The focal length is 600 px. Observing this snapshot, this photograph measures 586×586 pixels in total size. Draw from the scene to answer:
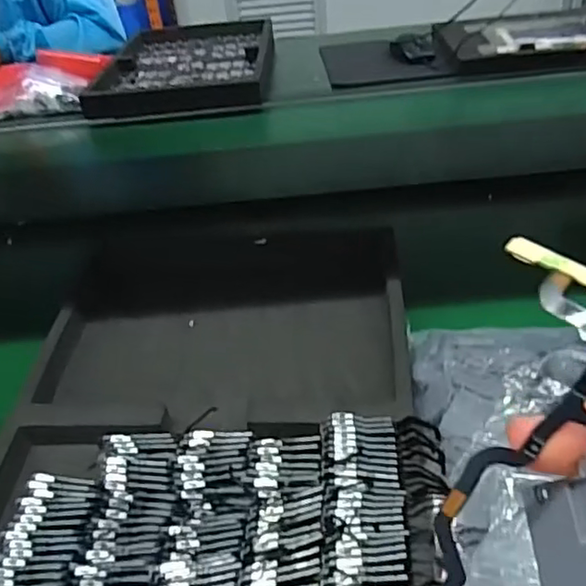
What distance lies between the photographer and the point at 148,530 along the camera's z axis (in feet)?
1.212

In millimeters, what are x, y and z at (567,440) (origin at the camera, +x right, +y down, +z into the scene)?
(50, 27, 108)

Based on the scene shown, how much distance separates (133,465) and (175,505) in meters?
0.042

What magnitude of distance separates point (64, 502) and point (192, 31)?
3.824 ft

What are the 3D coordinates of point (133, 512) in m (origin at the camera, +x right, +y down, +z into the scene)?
(-0.101, 0.139, 0.378)

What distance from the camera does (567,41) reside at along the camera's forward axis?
3.218ft

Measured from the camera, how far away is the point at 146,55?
3.914 feet

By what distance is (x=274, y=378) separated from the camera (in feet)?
1.540

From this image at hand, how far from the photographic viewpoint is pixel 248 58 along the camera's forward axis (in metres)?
1.087

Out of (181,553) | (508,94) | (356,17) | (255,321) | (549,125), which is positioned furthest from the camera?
(356,17)

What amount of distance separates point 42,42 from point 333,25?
1.813 metres

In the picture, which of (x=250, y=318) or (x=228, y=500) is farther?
(x=250, y=318)

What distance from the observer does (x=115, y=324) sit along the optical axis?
54.4 cm

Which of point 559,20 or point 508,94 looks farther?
point 559,20

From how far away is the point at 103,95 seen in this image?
38.27 inches

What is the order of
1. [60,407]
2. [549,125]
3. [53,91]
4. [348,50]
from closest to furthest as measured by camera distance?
[60,407] → [549,125] → [53,91] → [348,50]

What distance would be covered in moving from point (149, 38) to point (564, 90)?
2.777 ft

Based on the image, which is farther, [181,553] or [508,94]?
[508,94]

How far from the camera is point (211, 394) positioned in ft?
1.535

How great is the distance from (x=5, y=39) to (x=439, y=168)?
907mm

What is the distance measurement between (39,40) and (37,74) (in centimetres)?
22.6

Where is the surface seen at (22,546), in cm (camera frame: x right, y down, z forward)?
(-16.4, 15.4, 36.3)

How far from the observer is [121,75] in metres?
1.088
